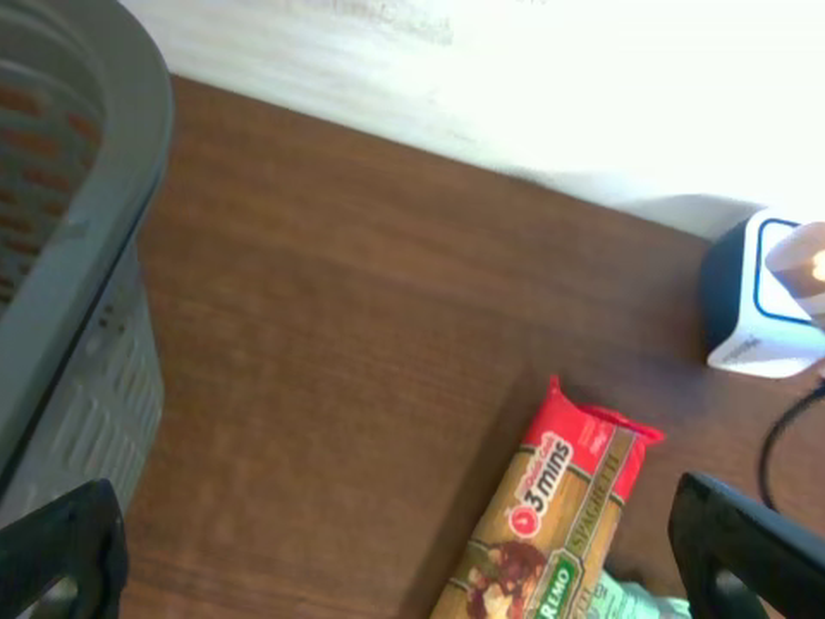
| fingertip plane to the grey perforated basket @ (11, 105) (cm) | 17 |
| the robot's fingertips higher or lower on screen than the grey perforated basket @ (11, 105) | lower |
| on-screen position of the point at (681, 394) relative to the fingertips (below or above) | above |
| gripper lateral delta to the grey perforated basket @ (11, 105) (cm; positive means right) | -16 |
